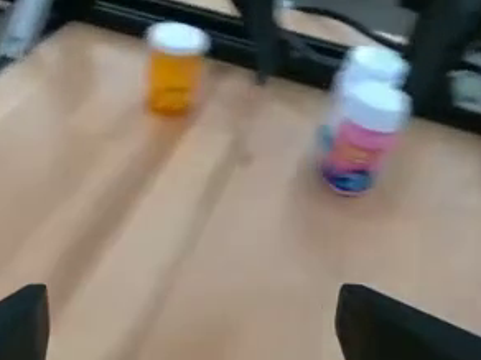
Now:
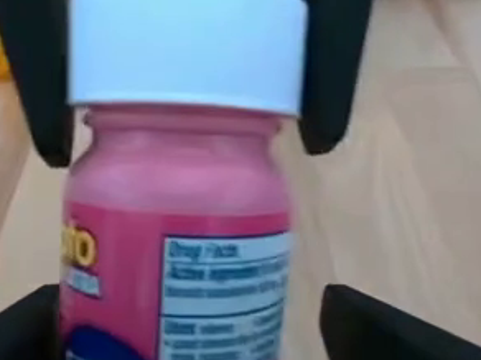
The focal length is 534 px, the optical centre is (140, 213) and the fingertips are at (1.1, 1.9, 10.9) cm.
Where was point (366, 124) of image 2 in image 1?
[397, 224]
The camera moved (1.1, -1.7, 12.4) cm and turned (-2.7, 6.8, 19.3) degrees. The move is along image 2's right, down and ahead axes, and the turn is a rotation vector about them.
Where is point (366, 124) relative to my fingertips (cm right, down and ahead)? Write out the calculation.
In image 1: (397, 224)
Lens distortion: small
Corrected for the turn = (397, 224) rotated by (2.7, -6.8, -19.3) degrees = (310, 128)
Shift in x = 310 - 366 = -56 px
Pixels from centre = 310 - 140 = 170 px
Depth = (focal length × move right - pixels from centre × move ahead) / shift = (534 × 1.1 - 170 × 12.4) / (-56) = (587.4 - 2108) / (-56) = -1520.6 / (-56) = 27.2 cm
Right of the camera = (x - centre x) × depth / focal length = (366 - 140) × 27.2 / 534 = 11.5 cm
Down from the camera = (y - centre y) × depth / focal length = (124 - 213) × 27.2 / 534 = -4.5 cm
From the fingertips = (right, down, depth) - fingertips = (11.5, -4.5, 27.2) - (1.1, 1.9, 10.9) = (10.4, -6.4, 16.3) cm
Would the fingertips close on that exact spot? no
